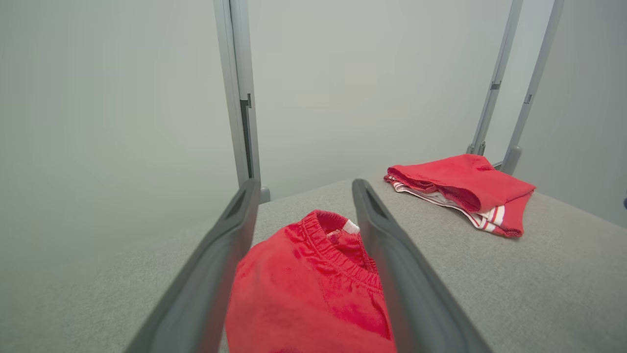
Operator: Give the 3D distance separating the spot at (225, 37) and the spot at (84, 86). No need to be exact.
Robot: 28 centimetres.
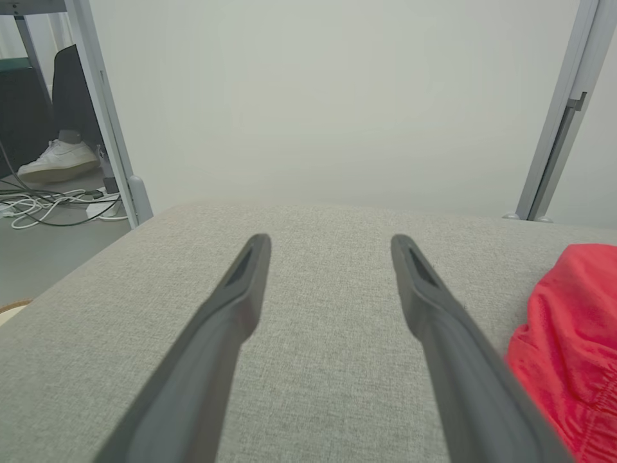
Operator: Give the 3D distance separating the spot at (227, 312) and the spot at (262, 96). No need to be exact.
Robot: 69 centimetres.
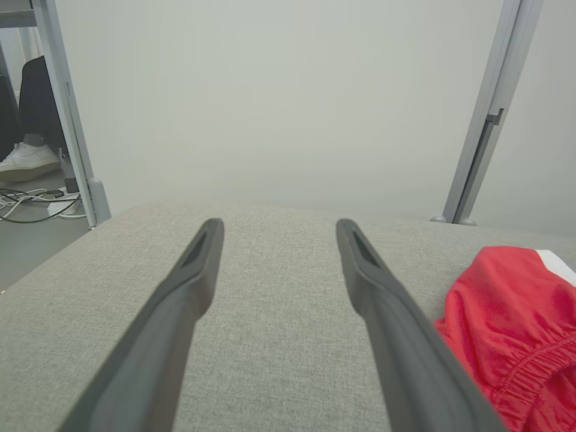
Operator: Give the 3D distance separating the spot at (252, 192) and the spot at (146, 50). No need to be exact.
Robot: 42 centimetres.
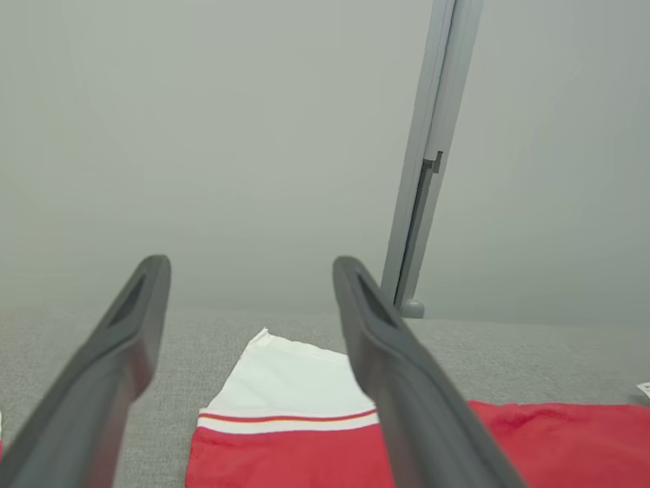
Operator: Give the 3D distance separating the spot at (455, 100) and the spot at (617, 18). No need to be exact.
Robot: 25 centimetres.
